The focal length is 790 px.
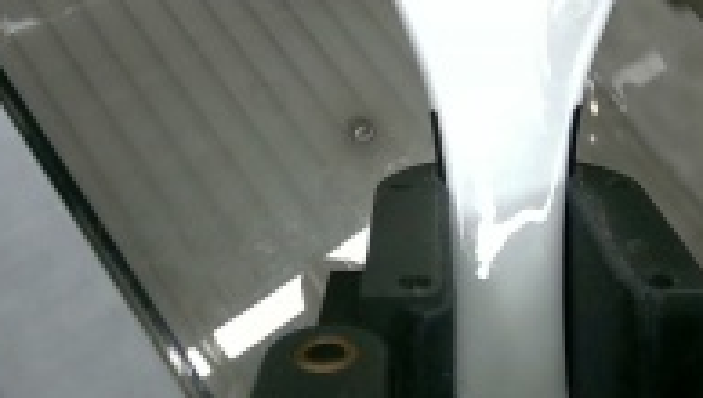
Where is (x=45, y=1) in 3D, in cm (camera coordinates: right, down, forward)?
(-8.7, -5.7, 23.5)

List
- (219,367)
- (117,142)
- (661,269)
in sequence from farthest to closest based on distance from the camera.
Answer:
1. (117,142)
2. (219,367)
3. (661,269)

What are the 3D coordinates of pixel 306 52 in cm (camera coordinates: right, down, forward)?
(-1.3, -4.4, 23.7)

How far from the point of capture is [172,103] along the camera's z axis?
0.742 ft

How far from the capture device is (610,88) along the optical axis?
0.787ft

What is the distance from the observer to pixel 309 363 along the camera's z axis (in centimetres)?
6.8

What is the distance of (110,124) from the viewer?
222 mm

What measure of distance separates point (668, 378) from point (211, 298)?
0.15 meters

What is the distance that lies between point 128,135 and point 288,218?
0.05 m

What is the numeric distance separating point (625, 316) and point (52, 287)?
169mm

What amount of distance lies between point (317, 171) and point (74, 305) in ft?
0.23

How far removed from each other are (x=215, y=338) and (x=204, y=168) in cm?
4.7

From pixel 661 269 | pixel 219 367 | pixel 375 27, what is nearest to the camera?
pixel 661 269

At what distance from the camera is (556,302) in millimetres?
84

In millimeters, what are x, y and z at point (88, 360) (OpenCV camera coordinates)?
(-63, 39, 200)

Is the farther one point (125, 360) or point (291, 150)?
point (291, 150)

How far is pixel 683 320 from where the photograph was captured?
0.07 m

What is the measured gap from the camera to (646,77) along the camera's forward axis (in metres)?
0.24

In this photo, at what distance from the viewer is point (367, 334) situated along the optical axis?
0.07 meters

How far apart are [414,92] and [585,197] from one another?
0.15 m

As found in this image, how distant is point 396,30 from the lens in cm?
24.2

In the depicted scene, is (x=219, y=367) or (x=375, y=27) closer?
(x=219, y=367)

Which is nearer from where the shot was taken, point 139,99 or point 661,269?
point 661,269
